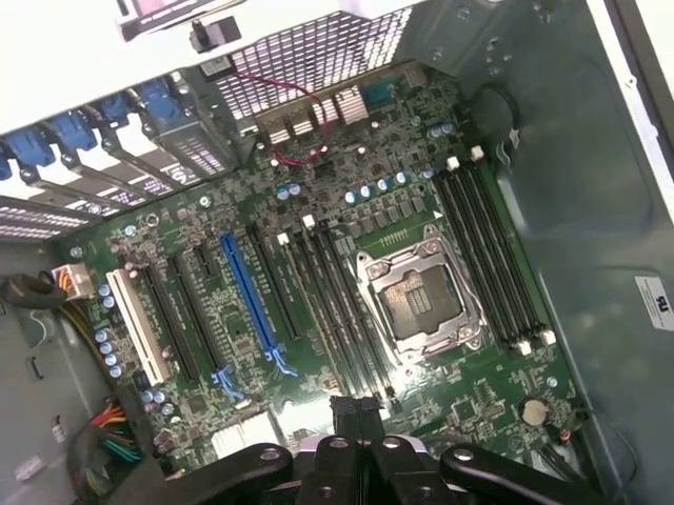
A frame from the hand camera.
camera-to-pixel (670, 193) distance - 7 inches
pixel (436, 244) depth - 13 inches
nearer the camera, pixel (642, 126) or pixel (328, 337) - Pixel (642, 126)
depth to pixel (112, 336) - 12 inches
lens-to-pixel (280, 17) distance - 6 inches
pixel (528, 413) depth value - 13 inches
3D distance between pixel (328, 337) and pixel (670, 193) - 9 inches
